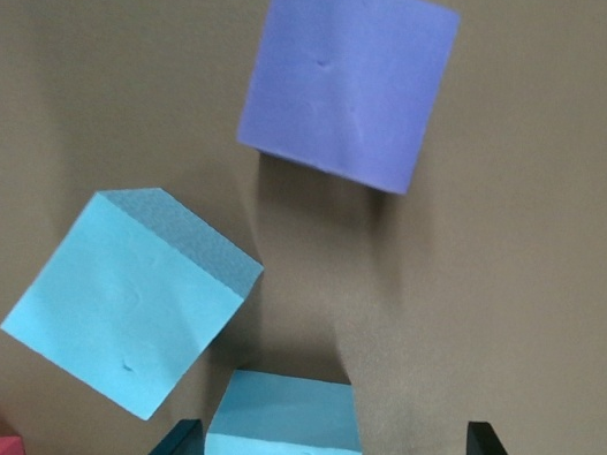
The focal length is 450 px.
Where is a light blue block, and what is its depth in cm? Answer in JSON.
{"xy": [143, 283], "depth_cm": 15.4}
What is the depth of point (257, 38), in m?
0.194
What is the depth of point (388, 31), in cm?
14.3
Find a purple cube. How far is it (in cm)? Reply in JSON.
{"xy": [348, 71], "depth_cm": 14.5}
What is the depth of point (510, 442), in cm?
25.1
